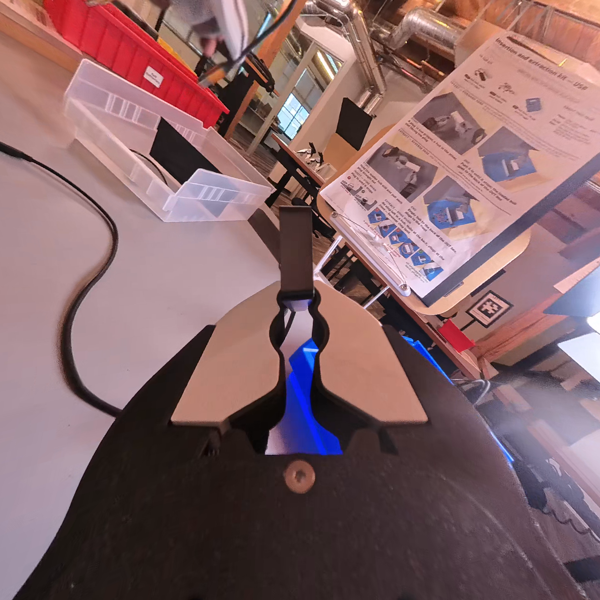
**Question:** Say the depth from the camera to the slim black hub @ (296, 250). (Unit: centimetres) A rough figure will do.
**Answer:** The camera is 10 cm from the slim black hub @ (296, 250).

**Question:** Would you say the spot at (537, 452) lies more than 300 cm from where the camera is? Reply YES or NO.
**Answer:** NO

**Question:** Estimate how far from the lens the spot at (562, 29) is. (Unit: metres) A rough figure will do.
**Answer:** Estimated at 2.60 m.

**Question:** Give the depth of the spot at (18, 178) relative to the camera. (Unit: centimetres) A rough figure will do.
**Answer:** Close to 26 cm.

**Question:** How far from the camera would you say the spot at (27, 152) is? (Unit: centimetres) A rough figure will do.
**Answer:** That's 29 cm.

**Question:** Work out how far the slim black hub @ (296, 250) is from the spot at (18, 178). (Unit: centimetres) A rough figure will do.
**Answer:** roughly 35 cm

